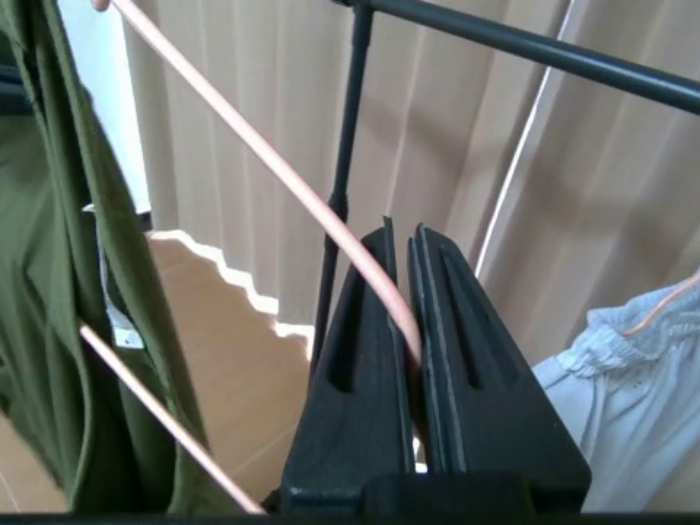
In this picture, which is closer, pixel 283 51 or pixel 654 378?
pixel 654 378

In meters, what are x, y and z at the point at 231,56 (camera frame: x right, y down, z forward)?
(-0.246, -0.427, 0.987)

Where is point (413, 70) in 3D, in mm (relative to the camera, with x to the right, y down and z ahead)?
(98, -294, 722)

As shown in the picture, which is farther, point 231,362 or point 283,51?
point 231,362

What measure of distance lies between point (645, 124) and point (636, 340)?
0.34 m

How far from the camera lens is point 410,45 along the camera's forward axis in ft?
2.31

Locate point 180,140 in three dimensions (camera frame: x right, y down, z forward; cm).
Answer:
(-45.8, -32.9, 129.5)

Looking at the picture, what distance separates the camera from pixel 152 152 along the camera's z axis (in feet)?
4.72

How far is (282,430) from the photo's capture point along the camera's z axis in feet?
4.13

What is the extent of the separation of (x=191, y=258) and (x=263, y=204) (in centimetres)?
60.5

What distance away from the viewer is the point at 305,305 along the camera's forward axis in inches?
49.73

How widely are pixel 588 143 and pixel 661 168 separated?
0.09 metres

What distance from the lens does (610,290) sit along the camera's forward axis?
0.69 meters

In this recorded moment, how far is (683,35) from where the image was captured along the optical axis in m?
0.50

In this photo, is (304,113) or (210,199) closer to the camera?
(304,113)

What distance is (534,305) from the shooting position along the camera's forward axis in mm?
791

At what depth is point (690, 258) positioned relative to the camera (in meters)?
0.61

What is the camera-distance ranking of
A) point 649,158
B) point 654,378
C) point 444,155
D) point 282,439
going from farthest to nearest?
point 282,439 → point 444,155 → point 649,158 → point 654,378

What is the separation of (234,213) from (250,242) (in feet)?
0.29

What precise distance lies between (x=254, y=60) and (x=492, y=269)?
2.018 feet

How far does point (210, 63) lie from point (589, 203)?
83.3 centimetres

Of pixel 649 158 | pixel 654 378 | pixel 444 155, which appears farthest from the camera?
pixel 444 155

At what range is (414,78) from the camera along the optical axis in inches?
28.36
